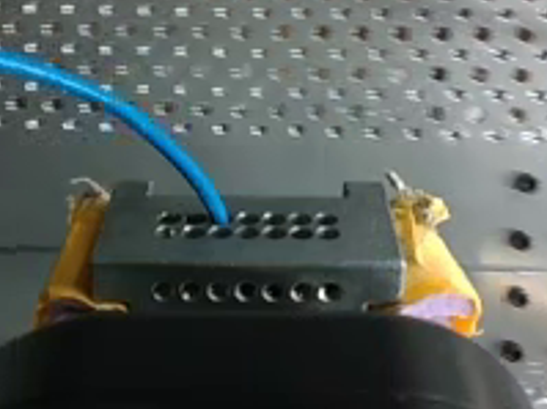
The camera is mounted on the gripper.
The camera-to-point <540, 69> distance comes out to 16.8 in.
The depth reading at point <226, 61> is 16.9 in.
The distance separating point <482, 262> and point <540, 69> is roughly 4.1 in.
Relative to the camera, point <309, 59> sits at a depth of 16.8 in.
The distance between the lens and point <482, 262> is 17.5 in.
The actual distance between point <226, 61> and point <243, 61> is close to 0.3 in.
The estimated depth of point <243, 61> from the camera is 16.9 in.
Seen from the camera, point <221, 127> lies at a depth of 17.3 in.
